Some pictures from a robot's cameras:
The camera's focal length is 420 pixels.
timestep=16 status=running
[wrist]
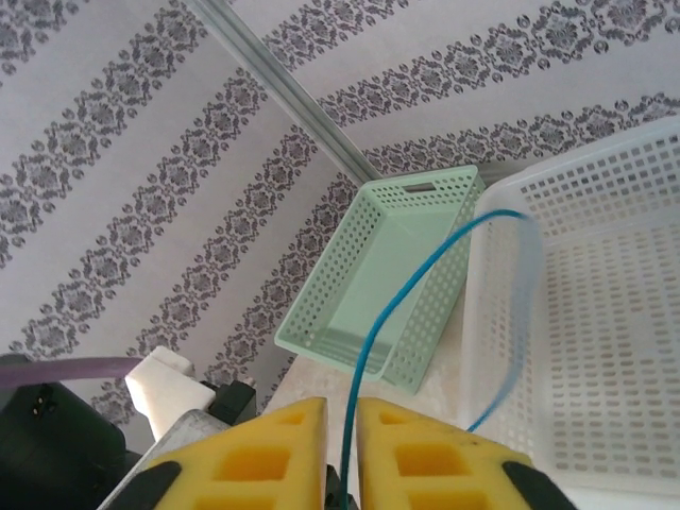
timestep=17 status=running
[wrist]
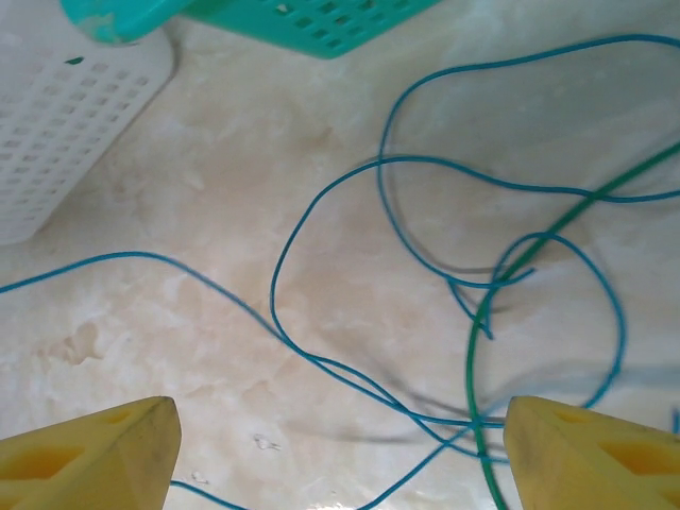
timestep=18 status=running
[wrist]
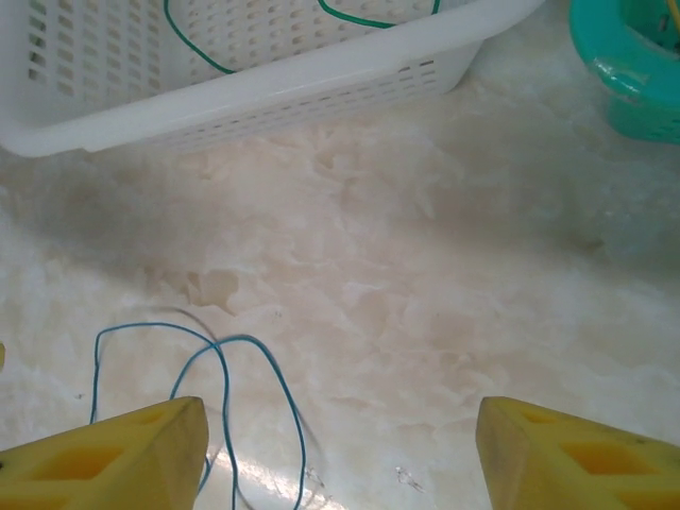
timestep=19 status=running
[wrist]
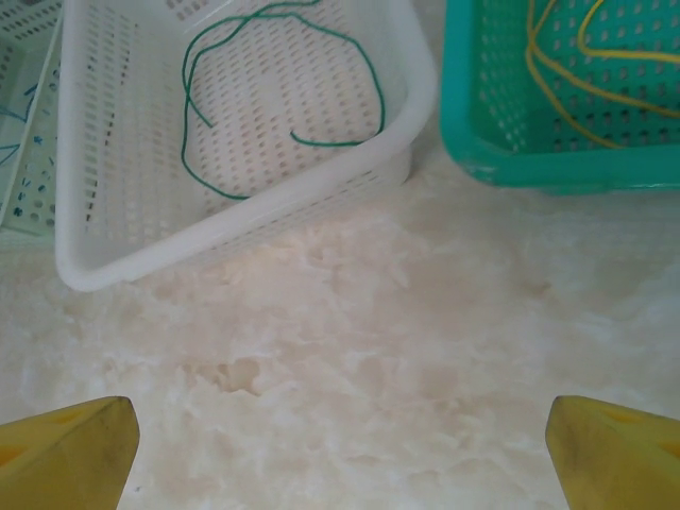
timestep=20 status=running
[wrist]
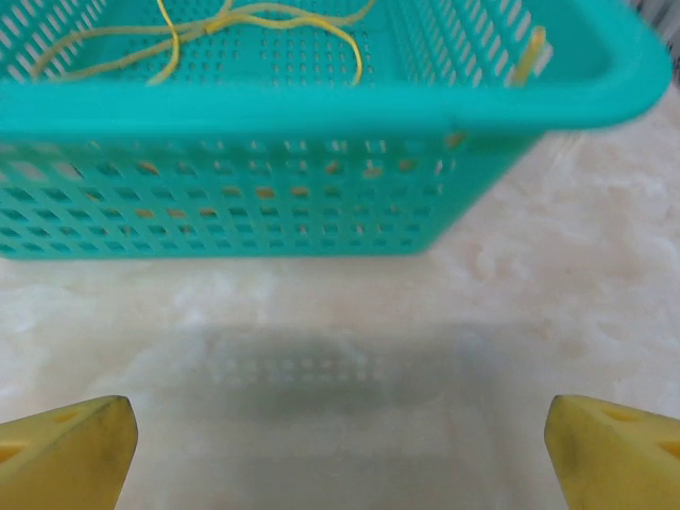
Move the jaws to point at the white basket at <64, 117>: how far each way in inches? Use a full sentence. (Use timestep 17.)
To center the white basket at <64, 117> on the tool axis, the gripper moves 5.8 inches to the left and 1.8 inches up.
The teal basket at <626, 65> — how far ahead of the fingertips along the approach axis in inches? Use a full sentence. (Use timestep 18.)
The forward distance from the fingertips along the tool axis to the teal basket at <626, 65> is 2.5 inches.
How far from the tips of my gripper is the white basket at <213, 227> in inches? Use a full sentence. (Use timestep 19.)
The Euclidean distance from the gripper fingertips to the white basket at <213, 227> is 6.1 inches.
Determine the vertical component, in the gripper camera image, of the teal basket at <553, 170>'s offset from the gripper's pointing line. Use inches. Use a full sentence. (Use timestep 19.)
From the hand camera's perspective, the teal basket at <553, 170> is offset from the gripper centerline by 1.3 inches up.
